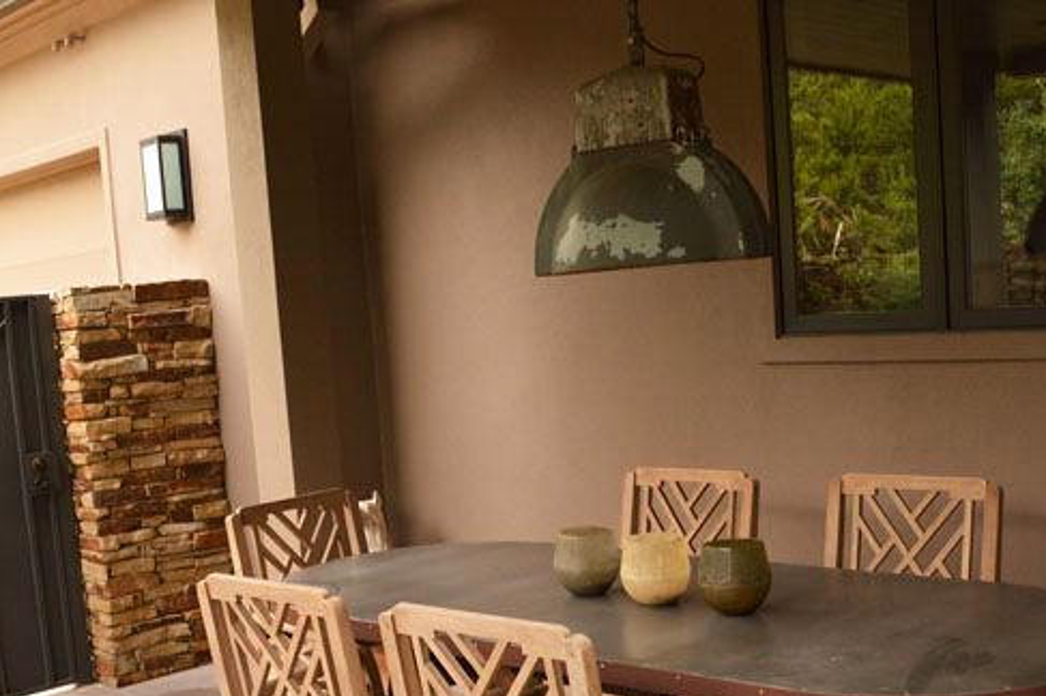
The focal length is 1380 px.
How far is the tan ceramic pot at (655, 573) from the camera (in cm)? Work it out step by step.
Edge pixels: (655, 531), (655, 607)
Real size ≈ 19.1 cm
Size in pixels = 607 - 531 = 76 px
Depth = focal length · real size / size in pixels = 1380 · 19.1 / 76 = 346.8 cm
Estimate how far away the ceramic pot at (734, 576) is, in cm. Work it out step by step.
Edge pixels: (734, 537), (734, 616)
Real size ≈ 19.1 cm
Size in pixels = 616 - 537 = 79 px
Depth = focal length · real size / size in pixels = 1380 · 19.1 / 79 = 333.6 cm
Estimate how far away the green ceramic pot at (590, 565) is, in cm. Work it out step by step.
Edge pixels: (586, 525), (586, 597)
Real size ≈ 18.9 cm
Size in pixels = 597 - 525 = 72 px
Depth = focal length · real size / size in pixels = 1380 · 18.9 / 72 = 362.2 cm
